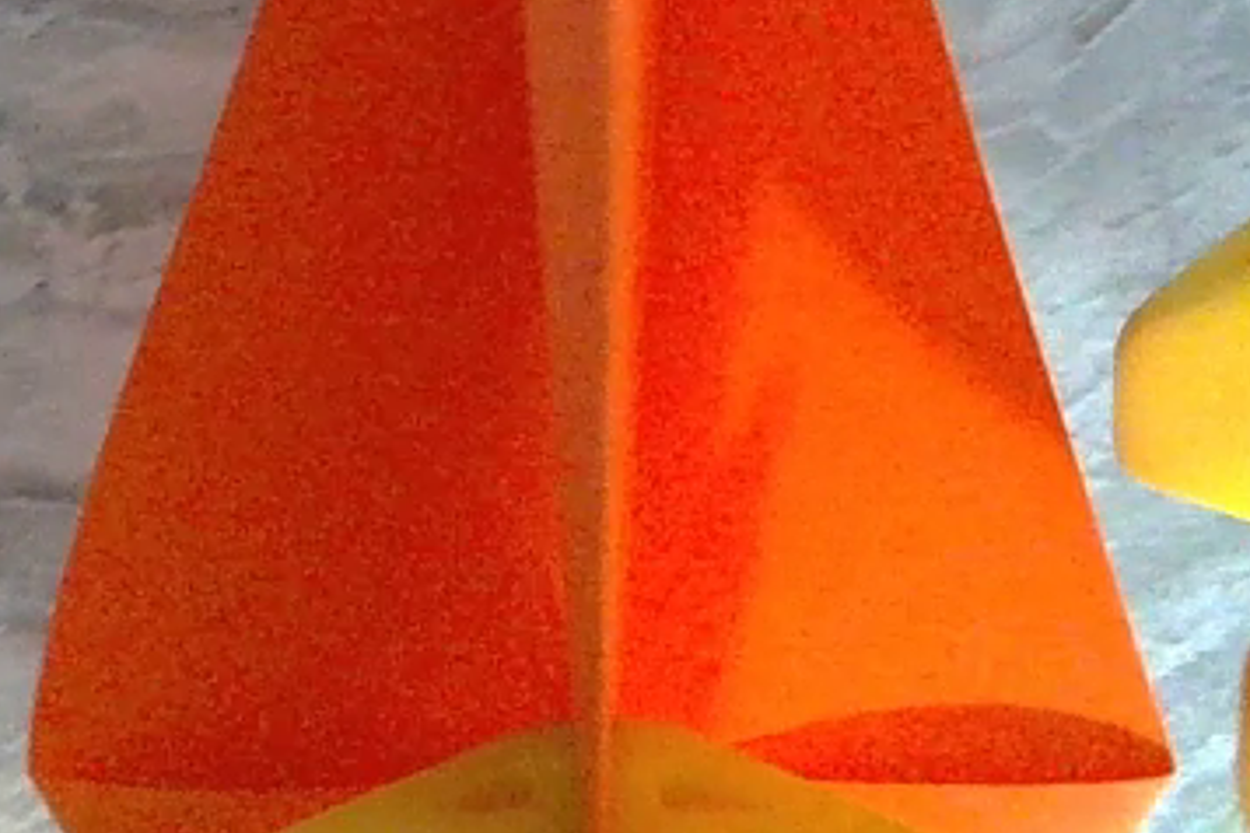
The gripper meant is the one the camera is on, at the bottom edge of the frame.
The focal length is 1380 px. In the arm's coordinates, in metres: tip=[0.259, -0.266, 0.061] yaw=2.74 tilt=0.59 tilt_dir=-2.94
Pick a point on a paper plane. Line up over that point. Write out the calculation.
Paper plane: at (383, 358)
Spot straight below the gripper: (506, 731)
Offset right in the image ≈ -0.007 m
Offset up in the image ≈ 0.029 m
Image right, in the arm's axes = (cos(yaw), sin(yaw)) = (cos(2.74), sin(2.74)) = (-0.920, 0.391)
Image up, in the arm's axes = (-sin(yaw), cos(yaw)) = (-0.391, -0.920)
Move = offset right * image right + offset up * image up = -0.007 * (-0.920, 0.391) + 0.029 * (-0.391, -0.920) = (-0.005, -0.029) m
New position = tip + move = (0.259, -0.266) + (-0.005, -0.029) = (0.254, -0.295) m
Distance to move = sqrt((-0.005)^2 + (-0.029)^2) = 0.029 m
Lined up already (within 0.02 m)? 0.029 >= 0.02, so no
